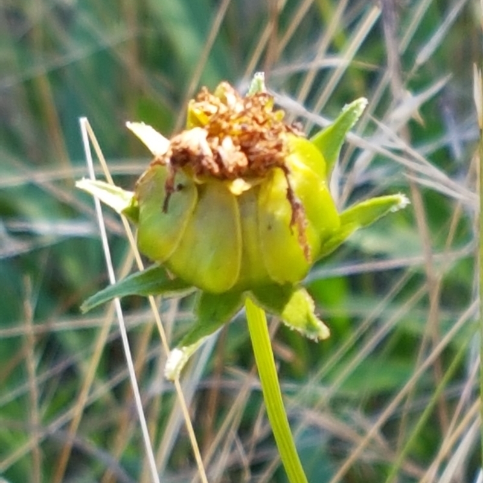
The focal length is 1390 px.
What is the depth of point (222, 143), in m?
0.07
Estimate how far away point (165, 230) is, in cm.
6.9
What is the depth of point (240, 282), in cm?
6.9
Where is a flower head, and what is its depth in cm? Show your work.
Position in the image: (239, 208)
Edges: (92, 305), (363, 99)
Span in the image = √((363 - 92)² + (305 - 99)²) = 340 px
Real span ≈ 1.7 cm
Depth = focal length · real span / span in the image = 1390 · 1.7 / 340 = 7.0 cm
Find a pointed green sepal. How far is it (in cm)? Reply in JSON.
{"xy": [139, 287], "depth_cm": 7.1}
